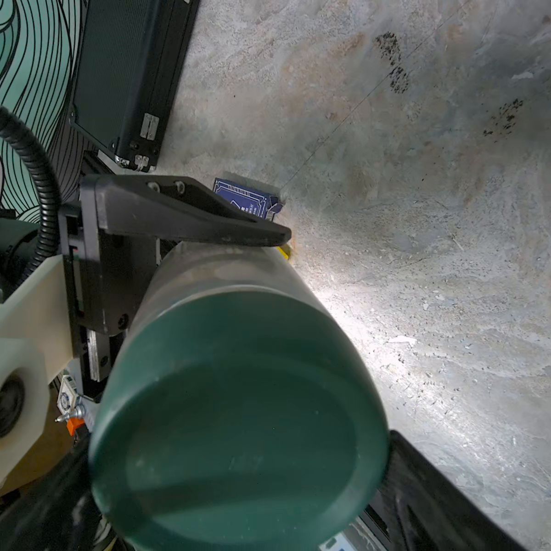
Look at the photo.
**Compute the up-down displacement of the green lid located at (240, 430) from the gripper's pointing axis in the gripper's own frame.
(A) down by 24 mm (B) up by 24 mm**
B

